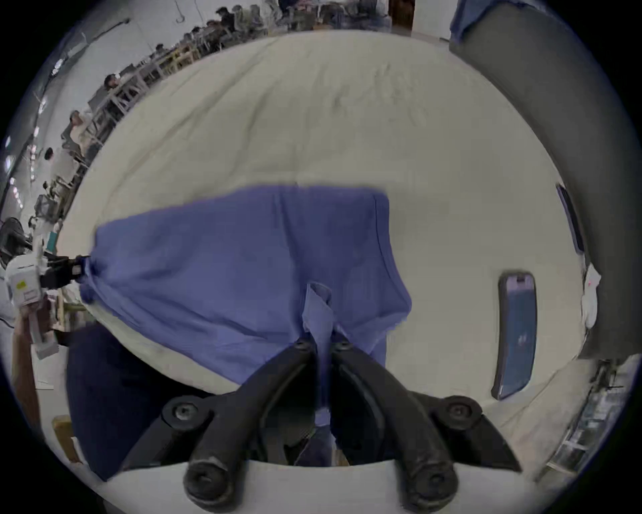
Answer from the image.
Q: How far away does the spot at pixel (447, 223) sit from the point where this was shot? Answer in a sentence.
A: It's 0.178 m away.
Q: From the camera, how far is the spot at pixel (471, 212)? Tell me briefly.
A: Roughly 0.178 m.
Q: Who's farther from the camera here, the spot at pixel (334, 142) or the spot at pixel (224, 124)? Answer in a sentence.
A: The spot at pixel (224, 124) is the farther one.
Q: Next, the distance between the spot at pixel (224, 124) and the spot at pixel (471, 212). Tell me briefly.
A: Looks like 0.400 m.
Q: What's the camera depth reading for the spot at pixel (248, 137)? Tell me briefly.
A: Roughly 0.235 m from the viewpoint.
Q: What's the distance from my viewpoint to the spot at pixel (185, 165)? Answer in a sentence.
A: The spot at pixel (185, 165) sits about 0.236 m away.
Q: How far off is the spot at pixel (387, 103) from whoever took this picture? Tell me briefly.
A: Close to 0.239 m.
